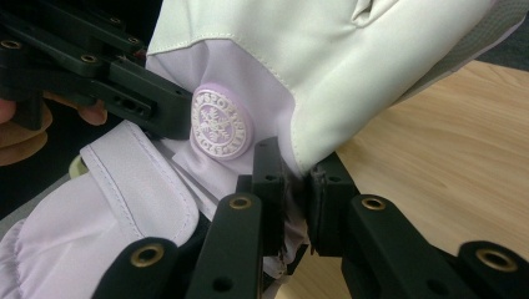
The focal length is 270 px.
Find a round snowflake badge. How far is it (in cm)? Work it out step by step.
Pixel: (221, 127)
Edge pixels: (220, 94), (220, 158)
Size in the image = 158 − 94 = 64 px
Physical size ≈ 2.4 cm
Distance = focal length × physical size / size in the image = 270 × 2.4 / 64 = 10.1 cm
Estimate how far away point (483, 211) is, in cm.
24.5
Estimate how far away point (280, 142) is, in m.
0.10
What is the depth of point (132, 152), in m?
0.11
